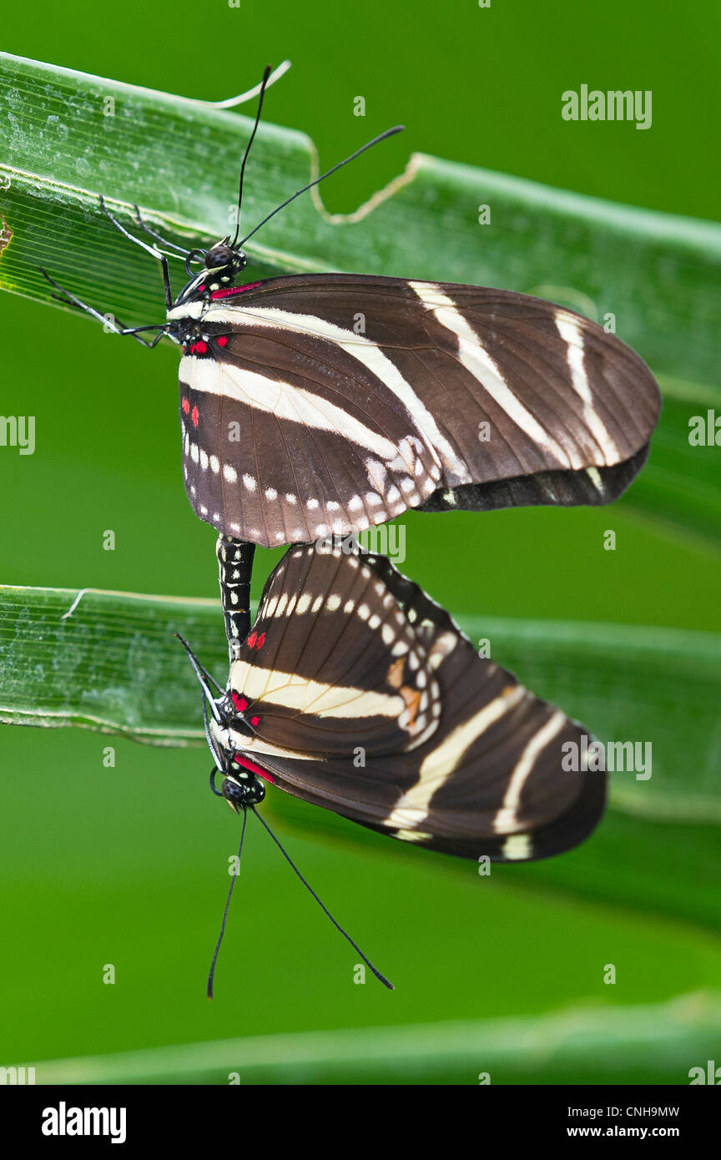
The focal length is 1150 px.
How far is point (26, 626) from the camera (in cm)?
9.5
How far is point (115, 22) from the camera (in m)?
0.11
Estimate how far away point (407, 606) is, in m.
0.10
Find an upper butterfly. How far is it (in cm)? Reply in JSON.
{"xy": [387, 395], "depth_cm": 10.0}
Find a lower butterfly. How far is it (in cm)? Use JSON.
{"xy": [386, 713], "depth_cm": 10.1}
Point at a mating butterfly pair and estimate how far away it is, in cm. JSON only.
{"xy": [356, 467], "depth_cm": 9.9}
